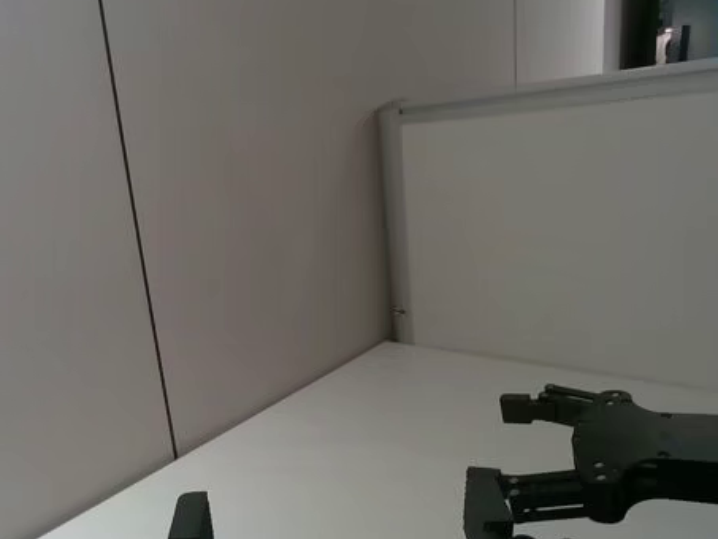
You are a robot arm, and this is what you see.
1. How much distance lies between the low partition at <585, 224> and the surface at <517, 317>, point to point? Measure in inches.
5.8
2. Give the depth of the surface at <517, 317> relative to the camera. Measure in inches.
32.5
3. I'd like to know which is nearer the camera: the surface at <32, 416> or the surface at <495, 341>.
surface at <32, 416>
4. Work out whether the surface at <148, 538> or the surface at <332, 72> is the more distant one.
surface at <332, 72>
5. Going by depth from the camera, is the surface at <206, 244> the nearer one relative to the low partition at <585, 224>?
Yes
6. Depth of the surface at <642, 249> from the viewer? Measure in inches.
28.8
